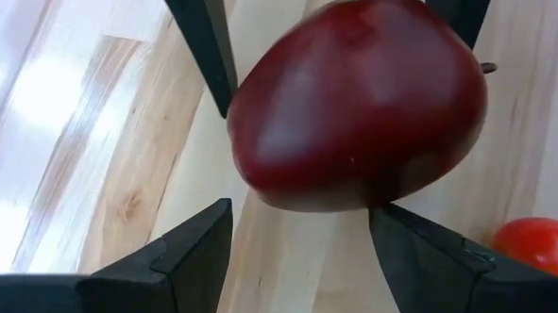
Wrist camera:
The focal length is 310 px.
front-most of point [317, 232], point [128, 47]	point [317, 232]
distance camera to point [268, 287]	146mm
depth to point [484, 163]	139mm
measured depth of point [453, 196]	138mm
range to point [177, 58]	184mm
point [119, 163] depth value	177mm
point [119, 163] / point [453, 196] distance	177mm
